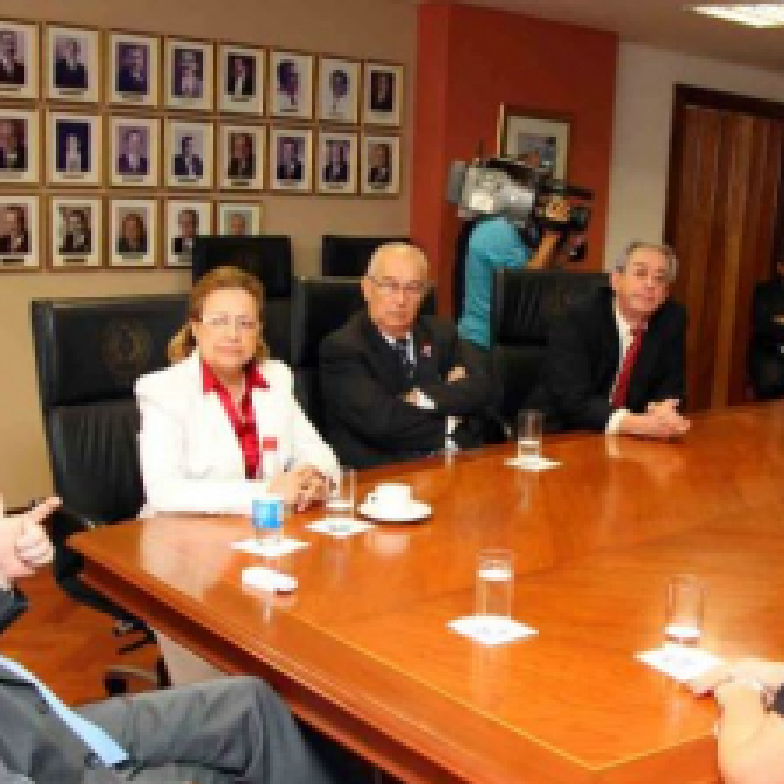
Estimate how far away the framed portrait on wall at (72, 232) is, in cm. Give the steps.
Edges: (75, 196), (75, 268)
Actual size ≈ 28.2 cm
Size in pixels = 268 - 196 = 72 px
Focal length ≈ 1270 px
Depth = focal length · actual size / size in pixels = 1270 · 28.2 / 72 = 497.4 cm
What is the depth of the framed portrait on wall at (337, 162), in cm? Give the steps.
Edges: (337, 131), (337, 193)
Actual size ≈ 28.9 cm
Size in pixels = 193 - 131 = 62 px
Depth = focal length · actual size / size in pixels = 1270 · 28.9 / 62 = 592.0 cm
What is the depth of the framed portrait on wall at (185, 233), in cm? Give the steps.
Edges: (187, 199), (187, 266)
Actual size ≈ 28.5 cm
Size in pixels = 266 - 199 = 67 px
Depth = focal length · actual size / size in pixels = 1270 · 28.5 / 67 = 540.2 cm
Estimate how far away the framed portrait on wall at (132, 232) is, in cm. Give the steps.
Edges: (132, 198), (132, 267)
Actual size ≈ 28.0 cm
Size in pixels = 267 - 198 = 69 px
Depth = focal length · actual size / size in pixels = 1270 · 28.0 / 69 = 515.4 cm
